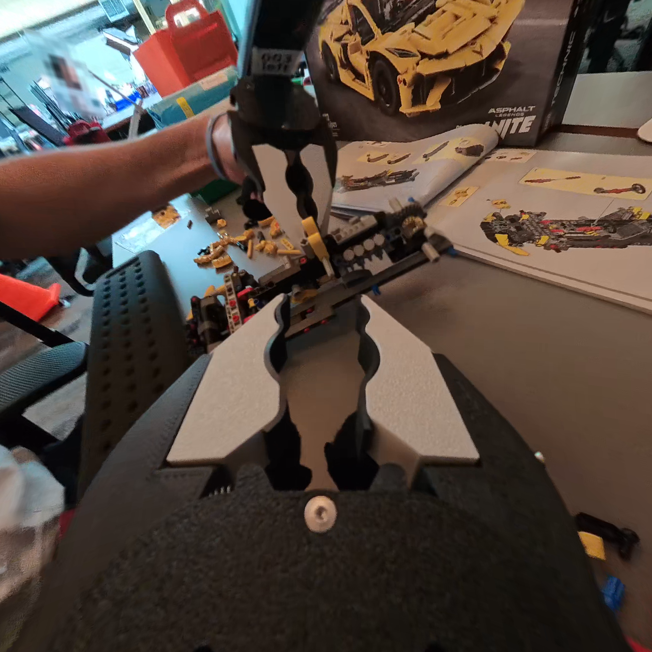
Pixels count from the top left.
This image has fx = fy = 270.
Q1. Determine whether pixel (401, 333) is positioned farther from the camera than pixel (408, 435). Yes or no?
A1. yes

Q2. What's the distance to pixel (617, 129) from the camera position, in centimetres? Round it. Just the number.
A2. 30

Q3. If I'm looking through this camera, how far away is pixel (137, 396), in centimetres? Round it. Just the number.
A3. 23

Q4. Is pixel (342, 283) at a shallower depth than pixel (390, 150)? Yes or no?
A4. yes

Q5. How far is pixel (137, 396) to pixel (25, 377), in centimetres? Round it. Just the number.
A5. 29

